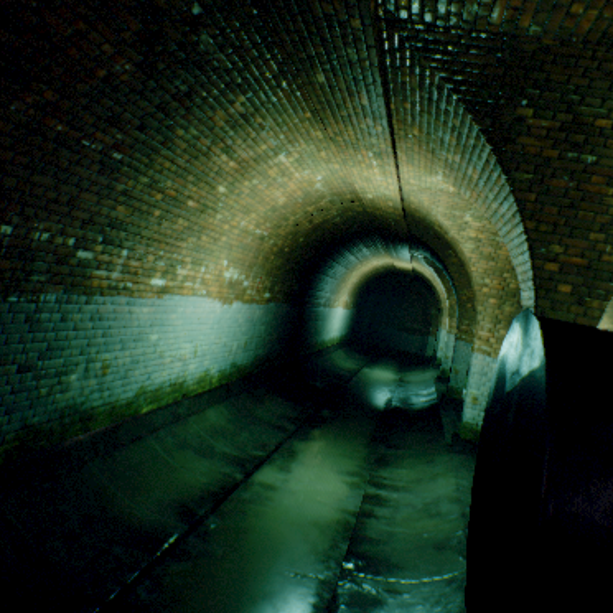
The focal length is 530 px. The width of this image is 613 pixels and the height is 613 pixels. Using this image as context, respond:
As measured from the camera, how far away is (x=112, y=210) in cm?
559

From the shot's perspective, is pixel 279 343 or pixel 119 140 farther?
pixel 279 343

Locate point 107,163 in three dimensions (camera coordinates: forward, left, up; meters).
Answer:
(5.09, 1.88, 1.37)

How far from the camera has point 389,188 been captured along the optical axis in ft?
28.0

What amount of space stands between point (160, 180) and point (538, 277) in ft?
13.7

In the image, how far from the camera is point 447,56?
3771 millimetres

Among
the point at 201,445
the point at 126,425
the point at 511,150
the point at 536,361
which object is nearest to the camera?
the point at 536,361

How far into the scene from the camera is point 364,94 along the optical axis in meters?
4.80

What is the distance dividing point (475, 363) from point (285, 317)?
5.64 meters

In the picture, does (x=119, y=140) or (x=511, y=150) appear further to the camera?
(x=119, y=140)

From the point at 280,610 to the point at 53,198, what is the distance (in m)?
4.15

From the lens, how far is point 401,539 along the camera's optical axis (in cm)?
653

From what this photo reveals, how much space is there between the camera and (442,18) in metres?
3.40

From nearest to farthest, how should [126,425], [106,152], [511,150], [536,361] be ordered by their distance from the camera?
[536,361]
[511,150]
[106,152]
[126,425]

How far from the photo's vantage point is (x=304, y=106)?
5.73 m

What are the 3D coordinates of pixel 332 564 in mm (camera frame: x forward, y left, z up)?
(6067, -301, -2732)

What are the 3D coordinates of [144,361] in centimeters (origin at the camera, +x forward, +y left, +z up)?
(733, 211, -69)

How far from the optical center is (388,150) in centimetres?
643

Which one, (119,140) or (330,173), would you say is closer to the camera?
(119,140)

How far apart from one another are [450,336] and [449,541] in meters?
14.1

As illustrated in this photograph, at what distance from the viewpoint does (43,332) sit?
5275mm

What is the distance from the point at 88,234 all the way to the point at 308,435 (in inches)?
267

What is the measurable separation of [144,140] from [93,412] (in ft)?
10.5
